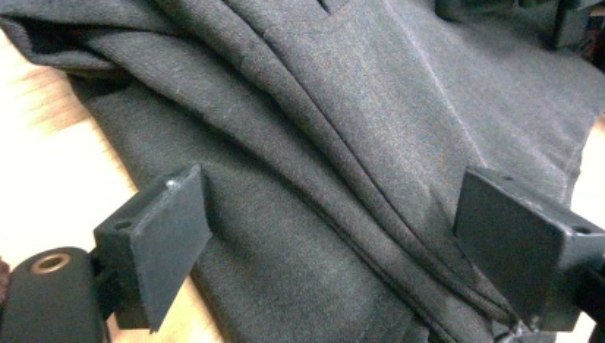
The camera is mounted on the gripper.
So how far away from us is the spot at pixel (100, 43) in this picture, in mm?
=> Approximately 84 millimeters.
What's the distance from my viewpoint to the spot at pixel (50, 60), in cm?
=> Approximately 8.3 centimeters.
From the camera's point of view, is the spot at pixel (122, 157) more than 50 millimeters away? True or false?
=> True.
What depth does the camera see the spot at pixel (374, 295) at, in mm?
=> Approximately 83 millimeters.
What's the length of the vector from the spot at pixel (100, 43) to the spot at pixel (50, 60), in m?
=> Approximately 0.013 meters.
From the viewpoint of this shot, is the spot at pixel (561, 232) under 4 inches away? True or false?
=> True.
